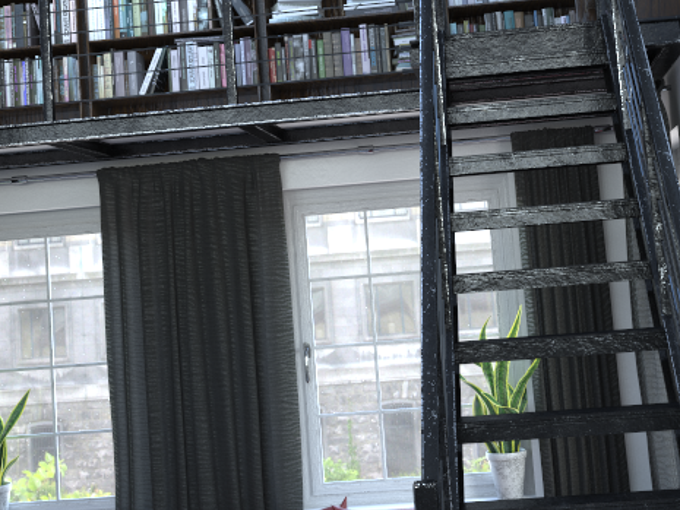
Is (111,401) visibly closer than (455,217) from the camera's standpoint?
No

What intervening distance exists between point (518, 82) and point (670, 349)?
8.24ft

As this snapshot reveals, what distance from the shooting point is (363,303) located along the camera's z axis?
6.67 m

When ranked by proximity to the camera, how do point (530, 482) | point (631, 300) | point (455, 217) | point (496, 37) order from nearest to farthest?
point (455, 217) → point (496, 37) → point (631, 300) → point (530, 482)

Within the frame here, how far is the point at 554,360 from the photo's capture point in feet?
20.6

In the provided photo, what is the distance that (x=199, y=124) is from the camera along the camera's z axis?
570 centimetres

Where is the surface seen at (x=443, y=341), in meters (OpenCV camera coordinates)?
(0.26, 0.21, 3.21)

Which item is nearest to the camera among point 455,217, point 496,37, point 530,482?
point 455,217

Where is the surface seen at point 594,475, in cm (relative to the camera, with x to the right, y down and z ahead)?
(121, 104, 624)

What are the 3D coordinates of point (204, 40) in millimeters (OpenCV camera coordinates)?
(-674, -1064, 6377)

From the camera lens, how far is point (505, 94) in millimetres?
5514

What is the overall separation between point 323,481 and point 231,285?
1094 millimetres

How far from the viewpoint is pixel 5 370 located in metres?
6.90

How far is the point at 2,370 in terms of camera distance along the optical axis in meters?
6.90

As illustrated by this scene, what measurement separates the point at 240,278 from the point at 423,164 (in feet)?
11.3

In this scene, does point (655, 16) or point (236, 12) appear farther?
point (236, 12)

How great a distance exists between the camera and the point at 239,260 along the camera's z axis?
6473 millimetres

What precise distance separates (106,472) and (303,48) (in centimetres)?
240

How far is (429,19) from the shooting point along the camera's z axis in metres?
3.58

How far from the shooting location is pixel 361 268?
21.9ft

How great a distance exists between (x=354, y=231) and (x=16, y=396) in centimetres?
196

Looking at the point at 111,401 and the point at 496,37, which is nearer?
the point at 496,37

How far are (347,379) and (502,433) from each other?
355cm
